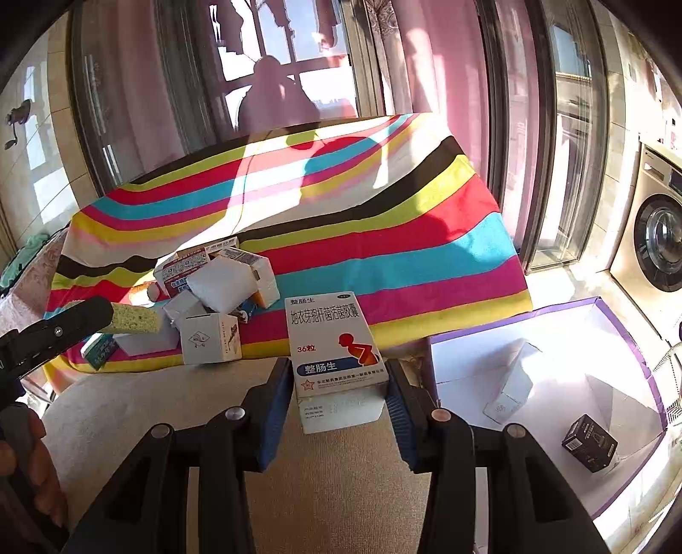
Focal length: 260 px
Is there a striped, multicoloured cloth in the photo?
Yes, a cloth with colourful stripes is in view.
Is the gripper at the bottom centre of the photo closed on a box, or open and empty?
Closed on a box
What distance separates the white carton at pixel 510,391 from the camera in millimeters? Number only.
231
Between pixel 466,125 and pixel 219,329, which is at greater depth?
pixel 466,125
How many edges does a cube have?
Twelve
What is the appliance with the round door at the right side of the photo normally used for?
Washing clothes
